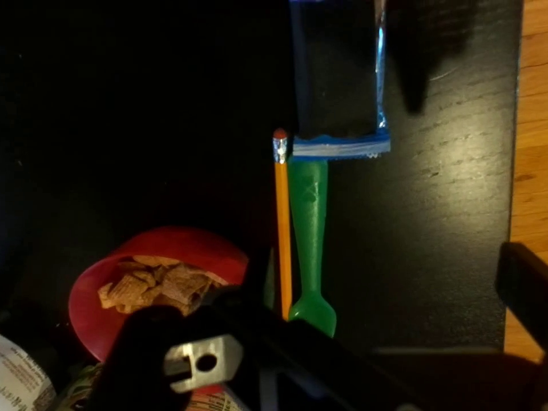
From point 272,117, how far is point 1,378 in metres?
0.264

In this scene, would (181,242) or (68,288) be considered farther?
(68,288)

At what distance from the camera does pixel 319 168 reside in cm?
23.8

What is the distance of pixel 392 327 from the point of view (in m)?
0.309

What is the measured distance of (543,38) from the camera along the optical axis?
2.821 ft

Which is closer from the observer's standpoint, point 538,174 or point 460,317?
point 460,317

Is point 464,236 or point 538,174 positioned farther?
point 538,174

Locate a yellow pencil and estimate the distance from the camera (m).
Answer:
(282, 228), 0.264 m

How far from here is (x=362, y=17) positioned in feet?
0.609

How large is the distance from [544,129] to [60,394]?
3.536 feet

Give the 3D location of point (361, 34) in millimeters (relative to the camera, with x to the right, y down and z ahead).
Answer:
(40, -78, 189)

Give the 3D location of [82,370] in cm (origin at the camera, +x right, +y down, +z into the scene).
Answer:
(-15.3, 13.3, 35.0)

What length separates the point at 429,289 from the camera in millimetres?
284

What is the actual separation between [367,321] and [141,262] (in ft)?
0.541

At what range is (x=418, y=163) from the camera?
23.5 cm

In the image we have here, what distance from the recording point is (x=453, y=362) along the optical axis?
0.090m

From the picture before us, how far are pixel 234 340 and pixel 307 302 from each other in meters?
0.189

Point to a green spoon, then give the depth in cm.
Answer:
[309,228], 26.0 cm

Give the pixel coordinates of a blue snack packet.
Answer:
[340,146]

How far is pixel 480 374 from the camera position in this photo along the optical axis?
0.086m
